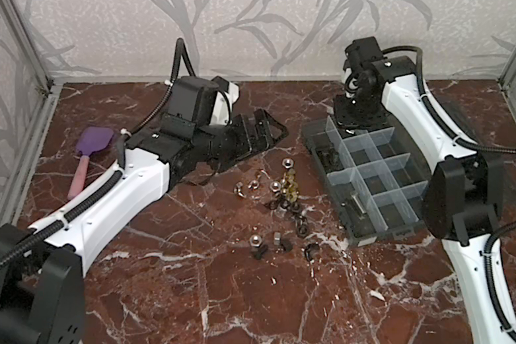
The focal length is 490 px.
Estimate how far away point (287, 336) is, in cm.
84.4
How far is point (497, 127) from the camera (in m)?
1.156
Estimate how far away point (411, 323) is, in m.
0.858
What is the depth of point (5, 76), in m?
1.116
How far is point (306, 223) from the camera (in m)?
0.985
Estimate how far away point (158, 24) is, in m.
1.152
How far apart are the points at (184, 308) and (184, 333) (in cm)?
4.4
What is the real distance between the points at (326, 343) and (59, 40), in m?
0.905
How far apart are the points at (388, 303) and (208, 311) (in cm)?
32.5
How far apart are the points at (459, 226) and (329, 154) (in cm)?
41.7
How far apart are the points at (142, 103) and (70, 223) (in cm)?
72.4
